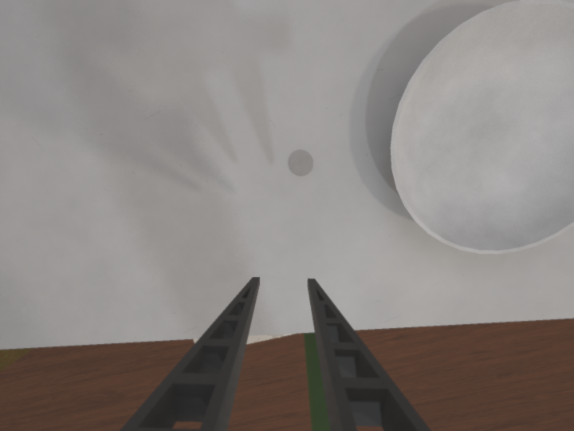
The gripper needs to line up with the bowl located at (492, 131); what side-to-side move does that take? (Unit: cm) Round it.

Looks like 18 cm to the right.

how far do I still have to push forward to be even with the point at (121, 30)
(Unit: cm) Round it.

Around 9 cm forward.

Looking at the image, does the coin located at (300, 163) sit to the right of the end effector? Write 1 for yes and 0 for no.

1

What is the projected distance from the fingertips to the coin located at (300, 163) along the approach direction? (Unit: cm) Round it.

About 9 cm.

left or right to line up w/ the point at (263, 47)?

Left, no doubt.

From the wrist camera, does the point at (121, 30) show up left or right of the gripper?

From what I can see, left.

